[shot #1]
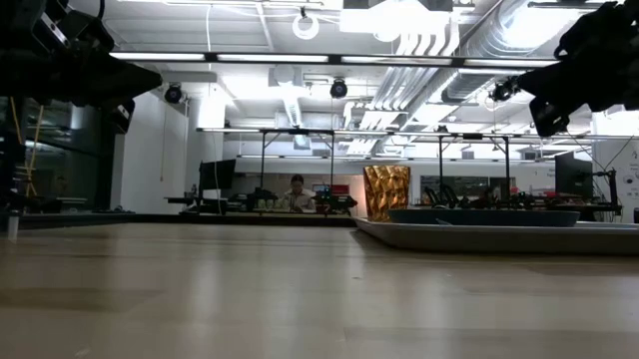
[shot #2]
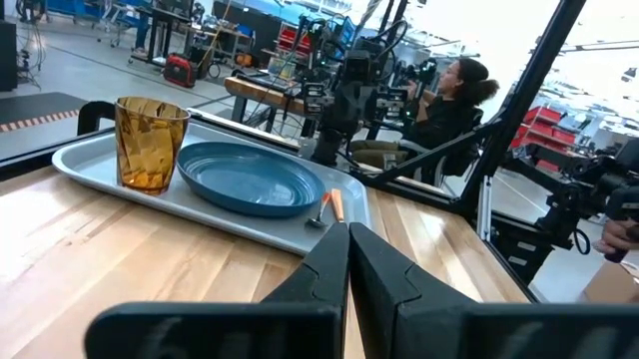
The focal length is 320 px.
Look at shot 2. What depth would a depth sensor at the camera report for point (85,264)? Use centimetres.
30.3
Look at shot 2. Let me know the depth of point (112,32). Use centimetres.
534.6
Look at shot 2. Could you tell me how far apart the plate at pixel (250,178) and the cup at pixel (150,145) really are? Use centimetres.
20.4
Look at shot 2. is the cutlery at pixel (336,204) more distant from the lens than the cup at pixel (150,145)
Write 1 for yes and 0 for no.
1
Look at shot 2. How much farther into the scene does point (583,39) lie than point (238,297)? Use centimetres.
406.3
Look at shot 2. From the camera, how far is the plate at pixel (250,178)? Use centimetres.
58.4
